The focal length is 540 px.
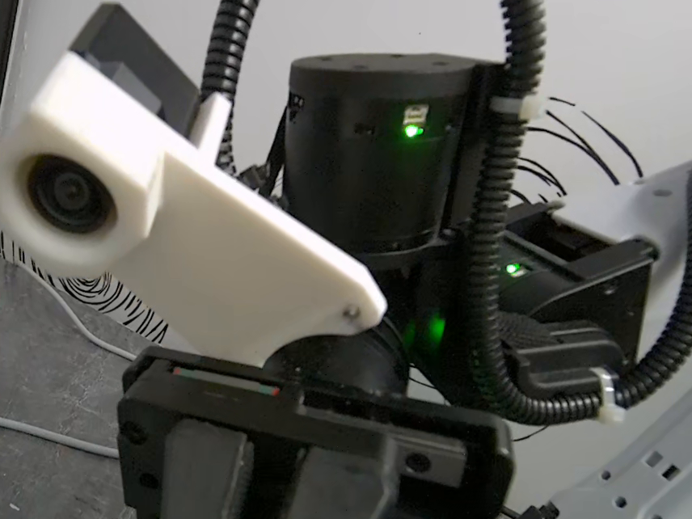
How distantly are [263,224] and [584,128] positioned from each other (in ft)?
1.899

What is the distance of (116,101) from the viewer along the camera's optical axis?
10.6 cm

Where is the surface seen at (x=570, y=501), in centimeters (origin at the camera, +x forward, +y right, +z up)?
(41.1, 14.3, -15.5)

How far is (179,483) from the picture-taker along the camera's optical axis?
11.5 centimetres

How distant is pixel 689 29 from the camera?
2.049 feet

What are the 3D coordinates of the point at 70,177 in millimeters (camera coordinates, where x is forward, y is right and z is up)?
(103, -56, 17)

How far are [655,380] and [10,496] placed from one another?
0.393m

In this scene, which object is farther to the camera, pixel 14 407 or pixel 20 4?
pixel 20 4

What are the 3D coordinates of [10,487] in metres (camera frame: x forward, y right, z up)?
(0.354, -0.255, -0.165)

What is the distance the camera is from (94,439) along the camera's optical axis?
449 millimetres

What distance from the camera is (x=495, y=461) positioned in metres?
0.149

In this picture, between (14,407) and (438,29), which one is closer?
(14,407)

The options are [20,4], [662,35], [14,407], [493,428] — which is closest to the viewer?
[493,428]

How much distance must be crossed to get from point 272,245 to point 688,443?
0.362 m

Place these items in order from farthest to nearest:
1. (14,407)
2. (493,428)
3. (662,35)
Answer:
(662,35), (14,407), (493,428)

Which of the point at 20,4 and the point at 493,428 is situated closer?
the point at 493,428

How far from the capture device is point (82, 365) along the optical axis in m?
0.540

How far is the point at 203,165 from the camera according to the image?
0.115 metres

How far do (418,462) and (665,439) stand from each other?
0.317 metres

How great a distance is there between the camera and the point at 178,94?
5.07 inches

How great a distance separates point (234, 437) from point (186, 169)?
0.059m

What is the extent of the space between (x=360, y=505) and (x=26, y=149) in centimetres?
9.7

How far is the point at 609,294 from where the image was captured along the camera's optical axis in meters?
0.249
